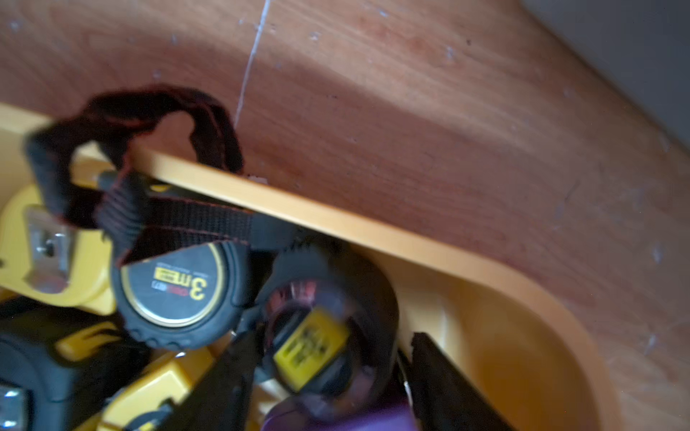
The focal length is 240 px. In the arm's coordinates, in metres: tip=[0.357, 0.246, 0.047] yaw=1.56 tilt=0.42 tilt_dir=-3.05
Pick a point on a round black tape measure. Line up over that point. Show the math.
Round black tape measure: at (183, 298)
Going straight down, the gripper lands at: (339, 348)
Error right in the image ≈ -0.066 m
Error up in the image ≈ 0.015 m
Image right, in the arm's axes = (cos(yaw), sin(yaw)) = (cos(1.56), sin(1.56)) = (0.011, 1.000)
Image up, in the arm's axes = (-sin(yaw), cos(yaw)) = (-1.000, 0.011)
Move = error right × image right + error up × image up = -0.066 × (0.011, 1.000) + 0.015 × (-1.000, 0.011) = (-0.016, -0.066) m
Target = tip + move = (0.357, 0.246) + (-0.016, -0.066) = (0.341, 0.180) m
Length of the move = √((-0.016)² + (-0.066)²) = 0.068 m
Lined up already (within 0.02 m)? 0.068 ≥ 0.02, so no
